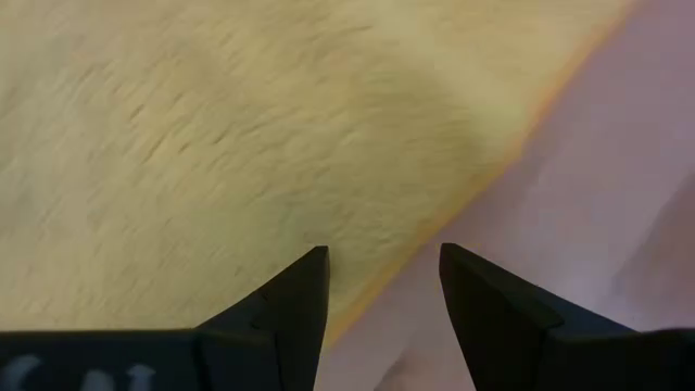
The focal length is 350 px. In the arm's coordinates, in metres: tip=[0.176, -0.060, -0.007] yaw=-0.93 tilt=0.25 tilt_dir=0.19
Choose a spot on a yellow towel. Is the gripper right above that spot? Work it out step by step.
Yellow towel: at (235, 131)
Spot straight below the gripper: (380, 256)
Offset right in the picture ≈ -0.044 m
Offset up in the picture ≈ 0.039 m
Picture right, in the arm's axes = (cos(yaw), sin(yaw)) = (cos(-0.93), sin(-0.93)) = (0.598, -0.802)
Picture up, in the arm's axes = (-sin(yaw), cos(yaw)) = (0.802, 0.598)
Move = offset right * picture right + offset up * picture up = -0.044 * (0.598, -0.802) + 0.039 * (0.802, 0.598) = (0.005, 0.059) m
Goal = tip + move = (0.176, -0.060) + (0.005, 0.059) = (0.181, -0.001) m
Distance to move = sqrt(0.005^2 + 0.059^2) = 0.059 m
Lined up (within 0.02 m)? 0.059 >= 0.02, so no
